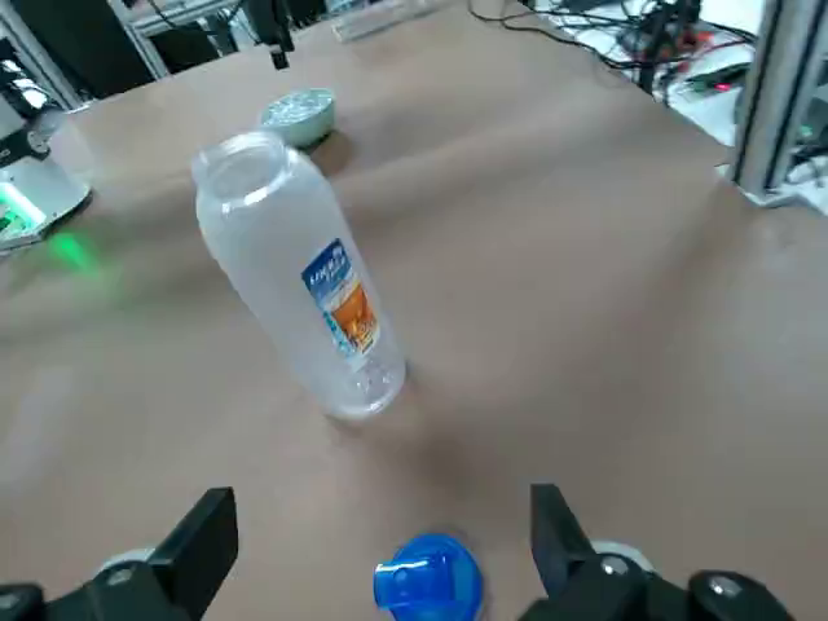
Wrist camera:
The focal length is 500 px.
width of the bottle at pixel (272, 220) = 0.085 m
